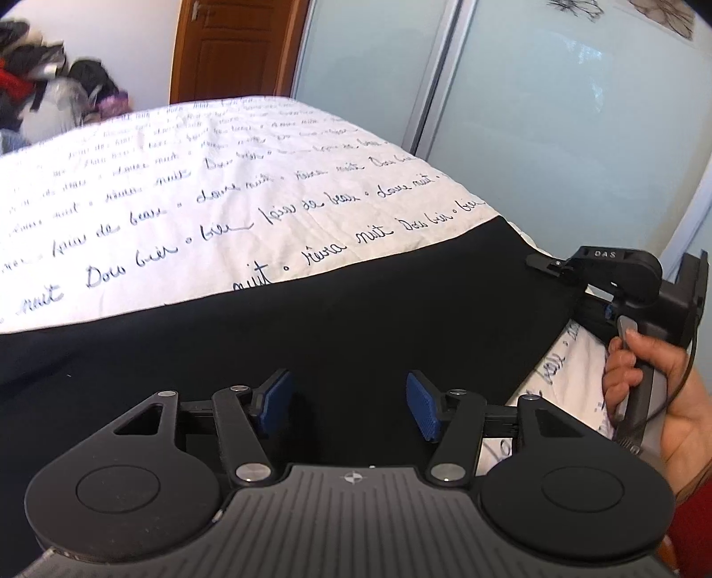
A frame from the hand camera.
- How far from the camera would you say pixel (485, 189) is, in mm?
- 759 mm
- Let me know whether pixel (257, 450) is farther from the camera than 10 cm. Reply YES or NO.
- NO
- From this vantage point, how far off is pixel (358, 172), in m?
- 0.383 m
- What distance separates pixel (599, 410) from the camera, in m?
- 0.184 m
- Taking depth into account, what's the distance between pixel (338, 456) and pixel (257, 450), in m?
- 0.081 m
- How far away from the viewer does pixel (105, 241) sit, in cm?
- 21.4 cm
